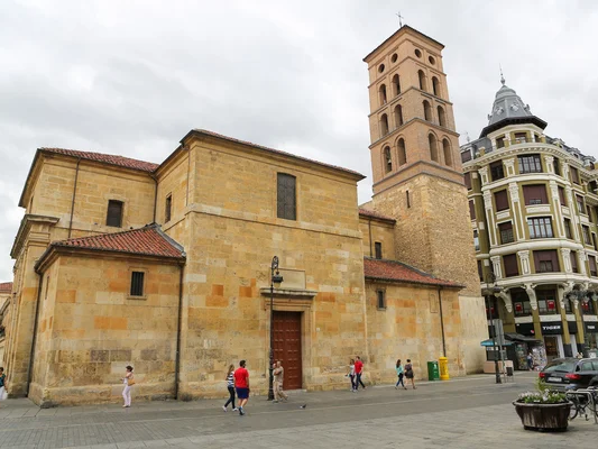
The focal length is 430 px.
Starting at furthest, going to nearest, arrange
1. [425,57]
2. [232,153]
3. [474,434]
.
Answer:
[425,57] → [232,153] → [474,434]

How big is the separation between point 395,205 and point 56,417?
80.5 feet

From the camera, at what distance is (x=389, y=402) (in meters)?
15.2

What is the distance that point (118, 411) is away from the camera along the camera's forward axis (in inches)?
530

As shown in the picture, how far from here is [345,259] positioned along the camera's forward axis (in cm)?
2125

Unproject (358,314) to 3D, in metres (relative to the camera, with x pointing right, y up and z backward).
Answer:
(2.87, -4.35, -20.86)

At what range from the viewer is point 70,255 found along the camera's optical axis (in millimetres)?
15486

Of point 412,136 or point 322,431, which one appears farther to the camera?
point 412,136

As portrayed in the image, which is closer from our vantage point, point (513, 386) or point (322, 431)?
point (322, 431)

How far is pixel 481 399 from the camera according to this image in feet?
51.7

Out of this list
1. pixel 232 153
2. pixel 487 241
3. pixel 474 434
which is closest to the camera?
pixel 474 434

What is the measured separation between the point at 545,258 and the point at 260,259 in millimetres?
30177

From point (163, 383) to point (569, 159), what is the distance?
4341 cm

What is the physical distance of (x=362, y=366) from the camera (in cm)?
2031

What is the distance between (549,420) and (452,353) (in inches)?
671

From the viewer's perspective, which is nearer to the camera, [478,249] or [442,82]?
[442,82]

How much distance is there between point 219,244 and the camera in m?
17.8

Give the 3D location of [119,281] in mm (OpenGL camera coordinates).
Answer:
(-6576, -2078, -16114)

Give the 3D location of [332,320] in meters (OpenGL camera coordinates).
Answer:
(1.55, -4.40, -19.92)

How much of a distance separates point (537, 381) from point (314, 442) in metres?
5.49

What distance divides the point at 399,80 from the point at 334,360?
2395cm

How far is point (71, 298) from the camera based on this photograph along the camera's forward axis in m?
15.2

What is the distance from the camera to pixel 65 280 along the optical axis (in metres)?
15.2
